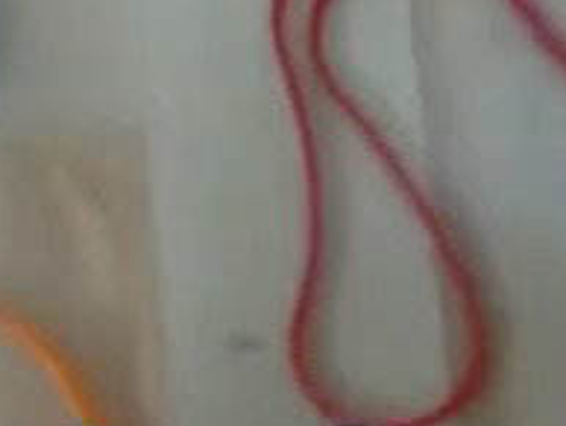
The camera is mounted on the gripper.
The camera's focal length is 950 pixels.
Relative to the camera, point 488,36 sits at a depth of 6 inches.
The scene depth at point 262,127 is 6 inches.
The range from the camera to point 174,224 is 6 inches.
